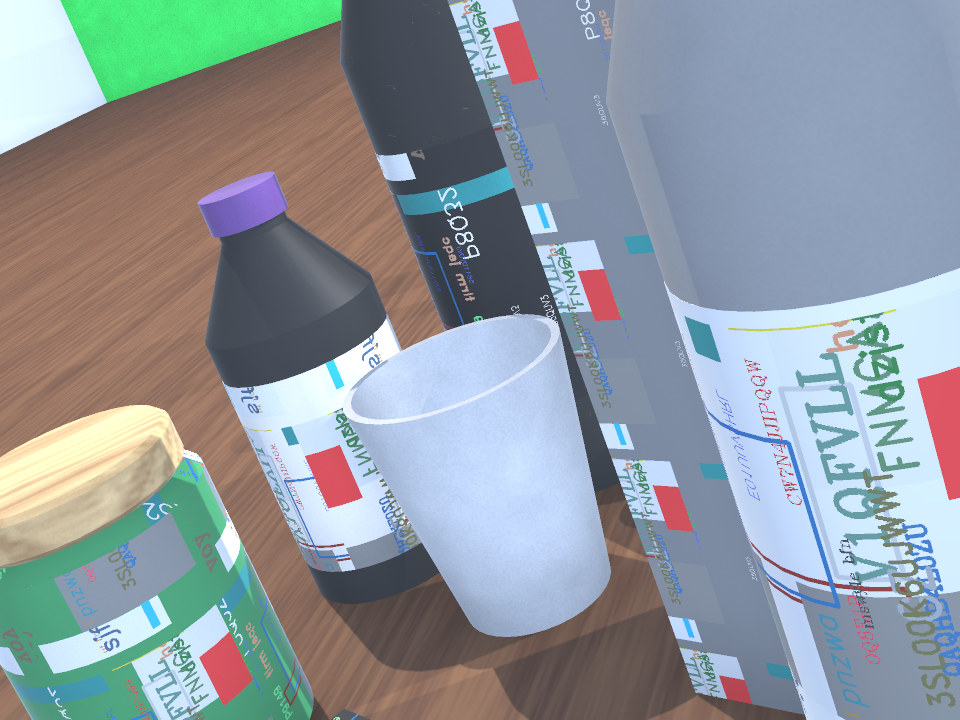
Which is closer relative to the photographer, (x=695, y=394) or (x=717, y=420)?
(x=717, y=420)

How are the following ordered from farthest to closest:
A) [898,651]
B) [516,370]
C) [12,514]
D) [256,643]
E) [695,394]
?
[516,370] > [256,643] > [12,514] > [695,394] > [898,651]

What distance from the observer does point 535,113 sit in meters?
0.307

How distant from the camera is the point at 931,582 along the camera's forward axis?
0.224m

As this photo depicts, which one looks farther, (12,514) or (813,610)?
(12,514)

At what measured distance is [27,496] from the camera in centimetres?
37.5

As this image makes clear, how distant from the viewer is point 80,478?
0.373 m

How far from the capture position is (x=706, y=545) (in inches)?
13.47

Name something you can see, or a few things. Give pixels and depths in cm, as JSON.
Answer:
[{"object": "bottle", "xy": [297, 385], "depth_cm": 46.4}]

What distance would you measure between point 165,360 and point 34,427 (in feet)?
0.332

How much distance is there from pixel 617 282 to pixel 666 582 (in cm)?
9.3

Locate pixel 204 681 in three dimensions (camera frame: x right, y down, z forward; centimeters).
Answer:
(-8.2, 9.6, 38.8)

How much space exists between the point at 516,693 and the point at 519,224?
0.553 feet

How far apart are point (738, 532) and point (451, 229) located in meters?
0.190

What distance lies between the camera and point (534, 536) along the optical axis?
1.375ft

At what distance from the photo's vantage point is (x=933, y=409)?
211 millimetres

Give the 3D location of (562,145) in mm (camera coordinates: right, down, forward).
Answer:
(19, -51, 307)

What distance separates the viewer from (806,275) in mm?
208
